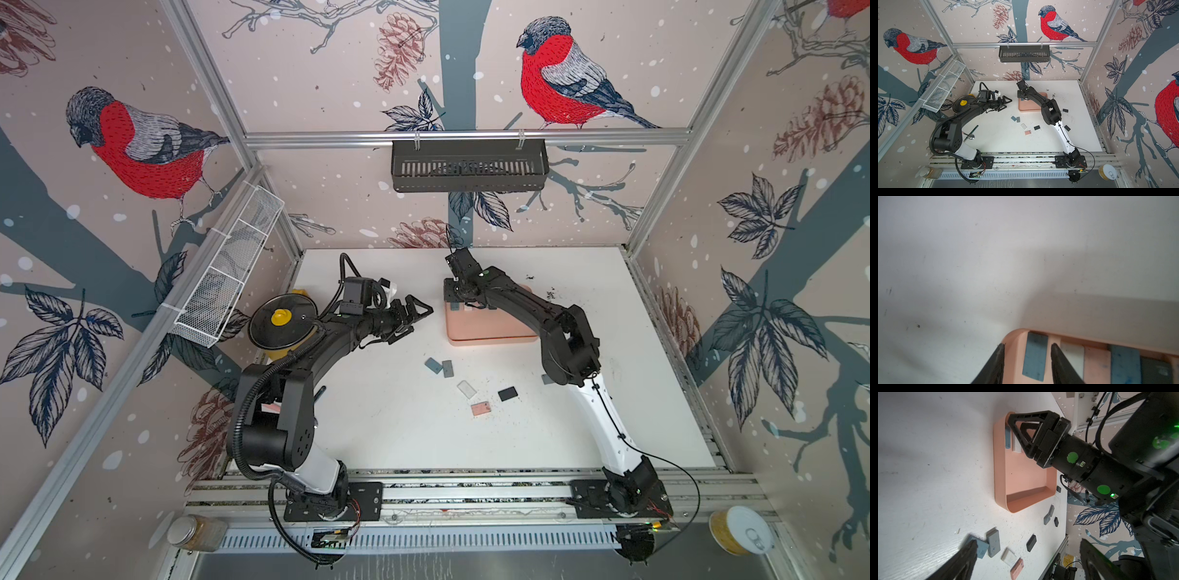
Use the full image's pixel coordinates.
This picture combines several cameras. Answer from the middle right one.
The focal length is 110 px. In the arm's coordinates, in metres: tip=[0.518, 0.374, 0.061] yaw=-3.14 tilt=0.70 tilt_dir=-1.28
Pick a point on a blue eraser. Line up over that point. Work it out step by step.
Blue eraser: at (1035, 355)
Going straight down, the gripper lands at: (1034, 340)
Gap right in the picture ≈ 0.001 m
Gap up in the picture ≈ -0.016 m
Picture right, in the arm's axes = (cos(yaw), sin(yaw)) = (cos(-3.14), sin(-3.14)) = (-1.000, -0.002)
Picture up, in the arm's axes = (-sin(yaw), cos(yaw)) = (0.002, -1.000)
Move = gap right × picture right + gap up × picture up = 0.001 × (-1.000, -0.002) + (-0.016) × (0.002, -1.000) = (-0.001, 0.016) m
New position = tip + move = (0.518, 0.374) + (-0.001, 0.016) = (0.517, 0.390) m
Distance to move = √((-0.001)² + 0.016²) = 0.016 m
Already lined up (within 0.02 m)? 0.016 < 0.02, so yes
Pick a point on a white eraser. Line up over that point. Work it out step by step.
White eraser: at (1072, 357)
Going straight down, the gripper lands at: (1034, 340)
Gap right in the picture ≈ 0.042 m
Gap up in the picture ≈ -0.014 m
Picture right, in the arm's axes = (cos(yaw), sin(yaw)) = (cos(-3.14), sin(-3.14)) = (-1.000, -0.002)
Picture up, in the arm's axes = (-sin(yaw), cos(yaw)) = (0.002, -1.000)
Move = gap right × picture right + gap up × picture up = 0.042 × (-1.000, -0.002) + (-0.014) × (0.002, -1.000) = (-0.042, 0.014) m
New position = tip + move = (0.518, 0.374) + (-0.042, 0.014) = (0.476, 0.388) m
Distance to move = √((-0.042)² + 0.014²) = 0.044 m
Already lined up (within 0.02 m)? 0.044 ≥ 0.02, so no
